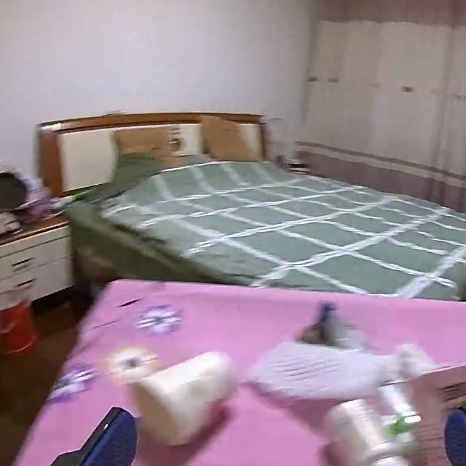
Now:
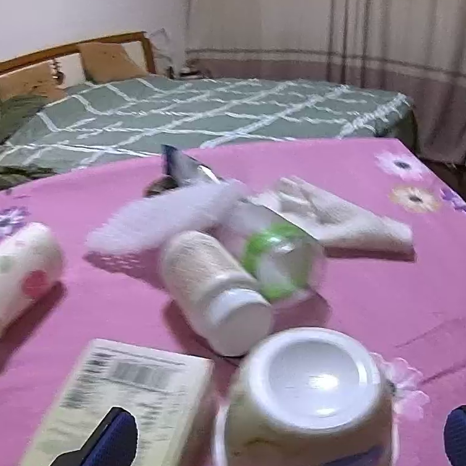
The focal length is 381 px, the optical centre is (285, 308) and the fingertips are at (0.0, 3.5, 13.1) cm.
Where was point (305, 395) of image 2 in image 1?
out of view
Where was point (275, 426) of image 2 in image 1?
out of view
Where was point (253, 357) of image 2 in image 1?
out of view
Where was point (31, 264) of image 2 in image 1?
[218, 393]
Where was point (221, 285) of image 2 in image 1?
[382, 453]
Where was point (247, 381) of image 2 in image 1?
out of view
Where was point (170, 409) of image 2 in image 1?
out of view
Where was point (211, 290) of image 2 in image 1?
[374, 455]
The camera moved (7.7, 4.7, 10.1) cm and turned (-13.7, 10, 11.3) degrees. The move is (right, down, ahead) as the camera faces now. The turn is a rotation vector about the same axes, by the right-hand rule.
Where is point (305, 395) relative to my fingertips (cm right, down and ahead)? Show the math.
In image 1: out of view, so can't triangulate
Depth by eye ≈ 15.1 cm
Right of the camera = (x - centre x) · depth / focal length = (305 - 285) · 15.1 / 381 = 0.8 cm
Down from the camera = (y - centre y) · depth / focal length = (395 - 308) · 15.1 / 381 = 3.4 cm
From the fingertips = (right, down, depth) - fingertips = (0.8, 3.4, 15.1) - (0.0, 3.5, 13.1) = (0.8, -0.1, 2.0) cm
Would the fingertips close on that exact spot? no
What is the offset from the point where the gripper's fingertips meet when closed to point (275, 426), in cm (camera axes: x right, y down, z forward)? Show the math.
In image 1: out of view, so can't triangulate
Depth by eye ≈ 14.1 cm
Right of the camera = (x - centre x) · depth / focal length = (275 - 285) · 14.1 / 381 = -0.4 cm
Down from the camera = (y - centre y) · depth / focal length = (426 - 308) · 14.1 / 381 = 4.4 cm
From the fingertips = (right, down, depth) - fingertips = (-0.4, 4.4, 14.1) - (0.0, 3.5, 13.1) = (-0.4, 0.9, 1.0) cm
Would the fingertips close on that exact spot? maybe
